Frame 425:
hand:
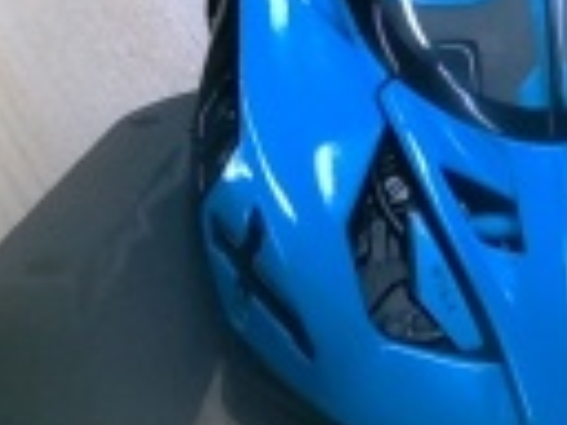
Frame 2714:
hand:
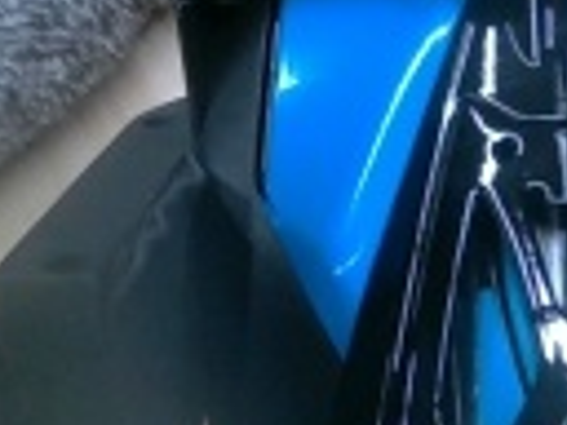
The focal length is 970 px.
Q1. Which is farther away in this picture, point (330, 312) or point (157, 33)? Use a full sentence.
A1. Seen from the camera, of point (330, 312) and point (157, 33) the further one is point (157, 33).

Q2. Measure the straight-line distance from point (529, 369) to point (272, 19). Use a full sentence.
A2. The vector from point (529, 369) to point (272, 19) has a length of 0.035 m.

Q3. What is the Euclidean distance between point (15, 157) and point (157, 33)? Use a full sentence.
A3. The vector from point (15, 157) to point (157, 33) has a length of 0.031 m.

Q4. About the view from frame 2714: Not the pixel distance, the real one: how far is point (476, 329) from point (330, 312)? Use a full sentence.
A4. A straight line from point (476, 329) to point (330, 312) would be 0.011 m long.

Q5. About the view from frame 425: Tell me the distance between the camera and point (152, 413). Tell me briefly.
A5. The distance from the camera to point (152, 413) is 0.078 m.

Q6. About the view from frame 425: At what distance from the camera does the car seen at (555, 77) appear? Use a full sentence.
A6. Seen from the camera, the car seen at (555, 77) lies at a depth of 0.076 m.

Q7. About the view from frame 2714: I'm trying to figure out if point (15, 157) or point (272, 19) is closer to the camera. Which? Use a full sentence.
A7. Between point (15, 157) and point (272, 19), the one closer to the camera is point (272, 19).

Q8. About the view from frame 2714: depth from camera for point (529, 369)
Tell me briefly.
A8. Looking through the camera, point (529, 369) is about 0.073 m away.

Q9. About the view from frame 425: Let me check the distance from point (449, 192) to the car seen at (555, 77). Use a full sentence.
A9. The 3D distance between point (449, 192) and the car seen at (555, 77) comes to 0.013 m.

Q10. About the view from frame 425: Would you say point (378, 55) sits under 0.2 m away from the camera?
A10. yep

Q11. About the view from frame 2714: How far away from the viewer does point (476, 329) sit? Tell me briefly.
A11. The picture puts point (476, 329) at a depth of 0.074 m.

